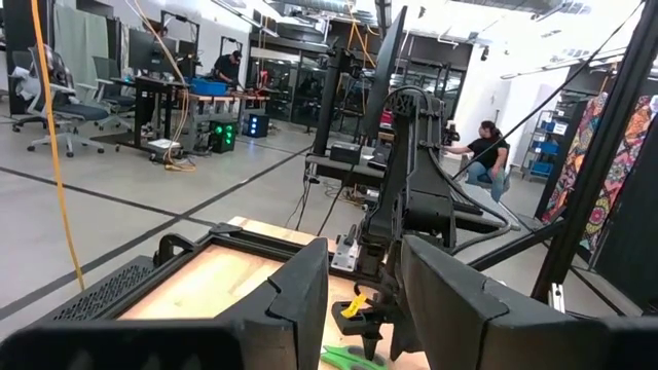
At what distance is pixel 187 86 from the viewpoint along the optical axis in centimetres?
409.9

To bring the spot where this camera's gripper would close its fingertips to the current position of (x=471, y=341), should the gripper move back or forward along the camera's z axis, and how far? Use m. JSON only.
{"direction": "back", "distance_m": 0.047}

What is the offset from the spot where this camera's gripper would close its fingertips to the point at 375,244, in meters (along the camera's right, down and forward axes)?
(0.086, 0.102, 0.615)

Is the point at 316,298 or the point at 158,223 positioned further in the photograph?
the point at 158,223

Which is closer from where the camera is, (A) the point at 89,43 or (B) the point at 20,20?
(B) the point at 20,20

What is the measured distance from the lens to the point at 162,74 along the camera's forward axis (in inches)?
160.41

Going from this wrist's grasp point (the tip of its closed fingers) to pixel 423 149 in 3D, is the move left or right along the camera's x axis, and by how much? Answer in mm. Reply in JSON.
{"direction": "right", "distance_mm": 126}

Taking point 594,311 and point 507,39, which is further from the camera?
point 507,39

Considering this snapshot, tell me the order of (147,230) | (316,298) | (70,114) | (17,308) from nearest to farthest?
1. (316,298)
2. (17,308)
3. (147,230)
4. (70,114)

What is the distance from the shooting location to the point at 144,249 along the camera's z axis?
2.193 m

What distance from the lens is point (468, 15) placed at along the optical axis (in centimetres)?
451.9

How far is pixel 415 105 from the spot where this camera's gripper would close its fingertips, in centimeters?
46.3

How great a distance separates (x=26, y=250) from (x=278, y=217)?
1.741 meters

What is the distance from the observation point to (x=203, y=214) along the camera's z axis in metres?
2.859

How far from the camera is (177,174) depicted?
11.985 feet

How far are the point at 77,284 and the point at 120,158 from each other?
2410mm

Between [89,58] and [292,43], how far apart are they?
2825 millimetres

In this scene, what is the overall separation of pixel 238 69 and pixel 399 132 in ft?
17.053

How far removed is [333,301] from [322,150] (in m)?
0.718

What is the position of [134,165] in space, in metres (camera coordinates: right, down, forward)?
(-2.166, -0.246, 3.625)

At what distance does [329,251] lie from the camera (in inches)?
32.41

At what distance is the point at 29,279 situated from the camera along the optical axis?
1.723 meters

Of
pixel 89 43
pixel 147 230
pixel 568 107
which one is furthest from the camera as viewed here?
pixel 568 107

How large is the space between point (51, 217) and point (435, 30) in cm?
506.1

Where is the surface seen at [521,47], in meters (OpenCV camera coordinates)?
(2.663, -1.971, 4.621)

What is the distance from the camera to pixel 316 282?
76 millimetres

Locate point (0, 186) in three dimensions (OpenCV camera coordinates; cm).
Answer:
(-259.1, -1.5, 258.1)
